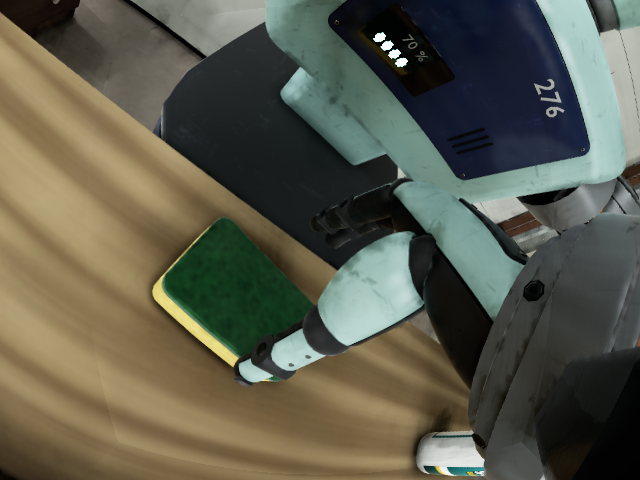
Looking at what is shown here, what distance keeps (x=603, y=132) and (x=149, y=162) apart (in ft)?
1.124

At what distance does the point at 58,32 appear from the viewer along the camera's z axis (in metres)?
0.726

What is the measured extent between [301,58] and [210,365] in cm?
24.0

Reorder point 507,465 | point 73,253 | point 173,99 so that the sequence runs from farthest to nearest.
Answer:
point 173,99
point 73,253
point 507,465

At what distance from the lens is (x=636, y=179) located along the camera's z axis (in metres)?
1.044

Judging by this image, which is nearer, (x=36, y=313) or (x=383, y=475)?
(x=36, y=313)

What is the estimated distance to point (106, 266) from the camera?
14.5 centimetres

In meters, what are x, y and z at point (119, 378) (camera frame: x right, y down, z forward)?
(-0.113, 0.078, 0.129)

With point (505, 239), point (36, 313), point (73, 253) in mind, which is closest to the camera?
point (505, 239)

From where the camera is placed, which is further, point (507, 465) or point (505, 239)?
point (505, 239)

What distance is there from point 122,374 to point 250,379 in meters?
0.087

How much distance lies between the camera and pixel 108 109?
0.169 m

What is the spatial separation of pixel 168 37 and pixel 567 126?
1733 millimetres

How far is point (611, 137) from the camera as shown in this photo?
14.6 cm

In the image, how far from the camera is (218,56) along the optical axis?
0.271 meters

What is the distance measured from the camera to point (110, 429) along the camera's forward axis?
11.2 centimetres

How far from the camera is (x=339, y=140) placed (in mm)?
347

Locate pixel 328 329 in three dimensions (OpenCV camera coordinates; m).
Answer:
(0.003, 0.027, 0.088)

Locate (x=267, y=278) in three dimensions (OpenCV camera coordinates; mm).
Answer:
(-34, 25, 189)

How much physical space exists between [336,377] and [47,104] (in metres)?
0.318

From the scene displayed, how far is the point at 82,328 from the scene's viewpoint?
0.405ft

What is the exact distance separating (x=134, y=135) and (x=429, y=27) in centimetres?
21.8

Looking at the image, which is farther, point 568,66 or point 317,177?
point 317,177
